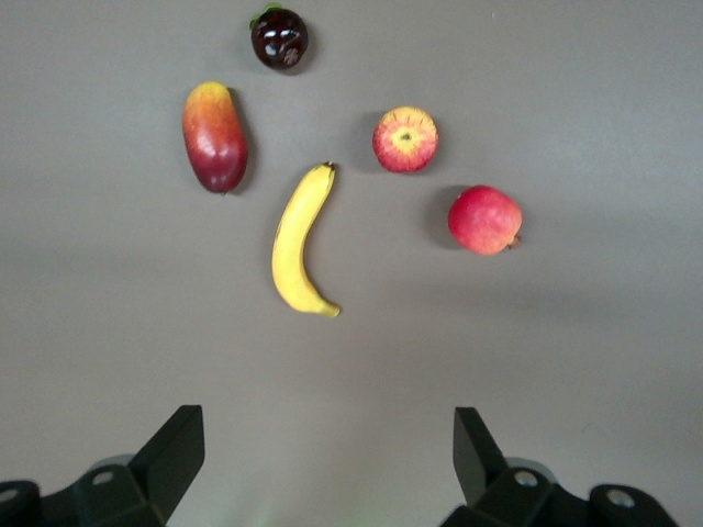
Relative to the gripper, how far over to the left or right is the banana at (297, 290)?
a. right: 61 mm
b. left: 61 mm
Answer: b. left: 61 mm
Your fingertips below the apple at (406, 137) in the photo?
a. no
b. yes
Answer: b. yes
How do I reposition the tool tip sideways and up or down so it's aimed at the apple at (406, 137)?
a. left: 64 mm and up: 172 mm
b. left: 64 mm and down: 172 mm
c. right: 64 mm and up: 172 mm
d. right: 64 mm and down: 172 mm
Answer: c. right: 64 mm and up: 172 mm
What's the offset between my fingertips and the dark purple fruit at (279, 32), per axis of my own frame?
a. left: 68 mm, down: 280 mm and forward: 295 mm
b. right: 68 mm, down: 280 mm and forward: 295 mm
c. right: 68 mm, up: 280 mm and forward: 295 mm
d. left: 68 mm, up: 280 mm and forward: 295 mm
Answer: d. left: 68 mm, up: 280 mm and forward: 295 mm
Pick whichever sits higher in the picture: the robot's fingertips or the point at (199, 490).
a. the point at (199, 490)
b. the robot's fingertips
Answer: b. the robot's fingertips
